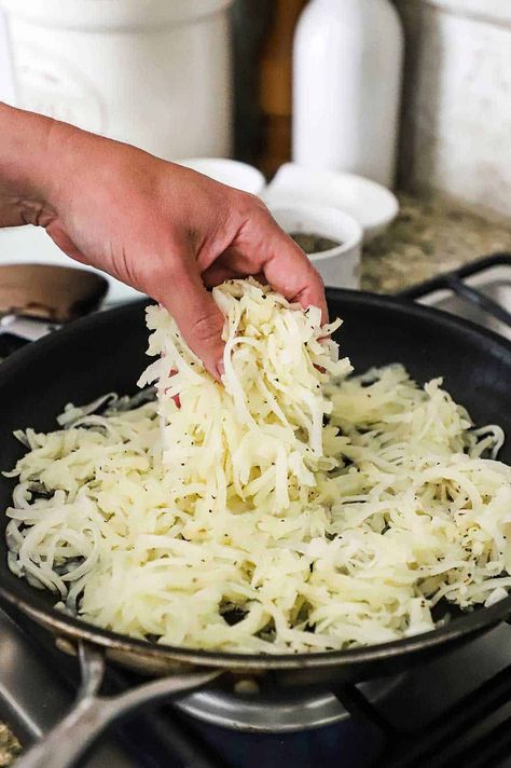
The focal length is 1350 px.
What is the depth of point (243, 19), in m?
1.344
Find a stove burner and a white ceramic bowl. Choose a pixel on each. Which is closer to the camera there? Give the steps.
Stove burner: pixel (277, 707), depth ≈ 79.0 cm
White ceramic bowl: pixel (334, 195), depth ≈ 121.9 cm
Comparison: 79.0 < 121.9
Closer: stove burner
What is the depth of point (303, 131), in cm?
127.1
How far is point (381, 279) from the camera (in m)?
1.174
